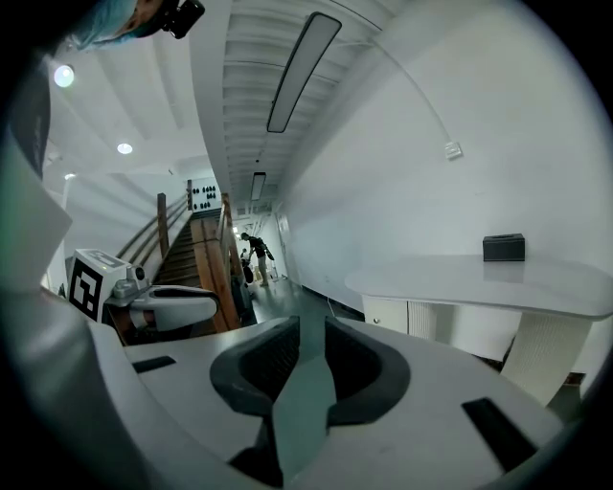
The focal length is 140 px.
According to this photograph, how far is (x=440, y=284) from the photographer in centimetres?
41.1

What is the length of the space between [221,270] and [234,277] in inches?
55.13

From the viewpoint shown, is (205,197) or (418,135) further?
(205,197)

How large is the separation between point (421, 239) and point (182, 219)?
16.052 ft

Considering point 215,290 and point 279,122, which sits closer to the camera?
point 215,290

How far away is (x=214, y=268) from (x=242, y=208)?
3.703 meters

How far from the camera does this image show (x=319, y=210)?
76.60 inches

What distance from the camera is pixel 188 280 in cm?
174.2

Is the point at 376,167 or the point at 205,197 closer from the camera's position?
the point at 376,167

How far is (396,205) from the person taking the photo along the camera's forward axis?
95.2 cm

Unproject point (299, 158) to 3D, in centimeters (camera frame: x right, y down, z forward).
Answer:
(-14.4, -142.3, 213.7)

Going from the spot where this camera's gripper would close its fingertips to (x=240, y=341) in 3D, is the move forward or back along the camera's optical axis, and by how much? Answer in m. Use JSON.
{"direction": "back", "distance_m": 0.044}

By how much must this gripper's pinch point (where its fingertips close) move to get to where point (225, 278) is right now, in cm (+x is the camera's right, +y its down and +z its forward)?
(-53.6, 16.0, 75.8)

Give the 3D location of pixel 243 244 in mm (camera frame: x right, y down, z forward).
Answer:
(-2392, -46, 5105)

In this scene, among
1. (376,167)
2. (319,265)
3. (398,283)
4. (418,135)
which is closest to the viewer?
(398,283)

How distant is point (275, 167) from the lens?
8.459 ft

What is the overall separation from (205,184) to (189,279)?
214.43 inches

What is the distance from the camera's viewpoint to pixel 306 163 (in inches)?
77.63

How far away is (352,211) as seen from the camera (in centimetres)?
138.4

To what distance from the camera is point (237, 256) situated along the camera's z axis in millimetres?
2755

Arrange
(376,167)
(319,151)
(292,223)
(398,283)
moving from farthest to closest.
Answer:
(292,223) > (319,151) > (376,167) > (398,283)

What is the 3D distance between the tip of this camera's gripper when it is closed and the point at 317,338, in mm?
1613

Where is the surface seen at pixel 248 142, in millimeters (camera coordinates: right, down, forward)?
(-862, -1503, 1743)

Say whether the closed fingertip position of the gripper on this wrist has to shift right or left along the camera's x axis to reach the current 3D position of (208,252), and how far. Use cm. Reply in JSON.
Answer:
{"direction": "left", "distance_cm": 63.7}

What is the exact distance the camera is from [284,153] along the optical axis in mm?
2240

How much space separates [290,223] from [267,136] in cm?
174.9

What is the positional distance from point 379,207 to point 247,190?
3178 millimetres
